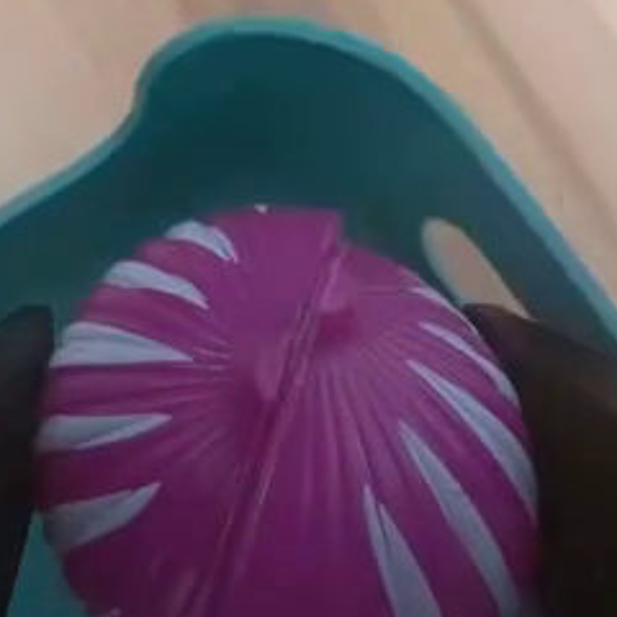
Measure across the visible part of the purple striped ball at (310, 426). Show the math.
True size ~ 4.9 cm
Edges: (42, 426), (523, 426)
Size in pixels = 523 - 42 = 481 px
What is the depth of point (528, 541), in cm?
8.1
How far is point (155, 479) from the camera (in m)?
0.08
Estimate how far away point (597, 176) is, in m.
0.15
